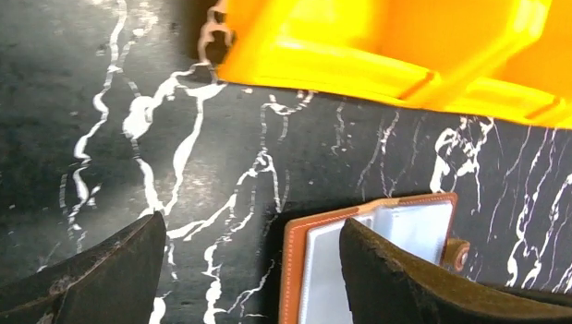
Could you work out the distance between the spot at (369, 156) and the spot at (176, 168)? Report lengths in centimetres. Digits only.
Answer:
12.7
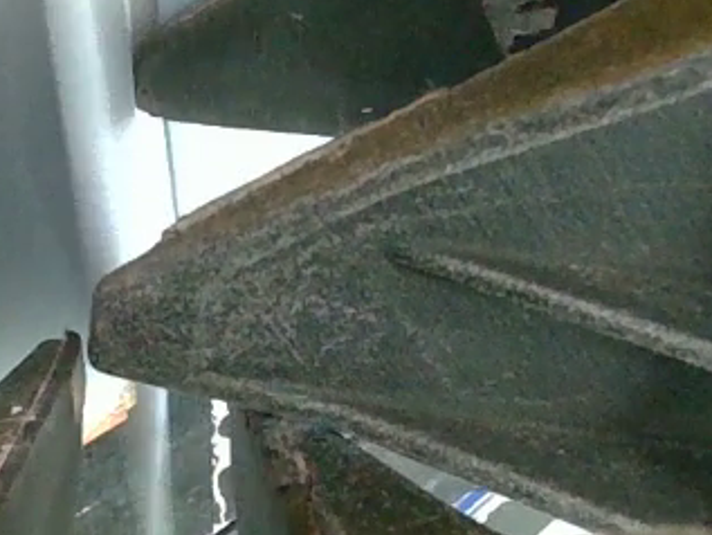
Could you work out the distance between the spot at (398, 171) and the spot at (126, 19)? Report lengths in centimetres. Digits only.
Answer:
7.9
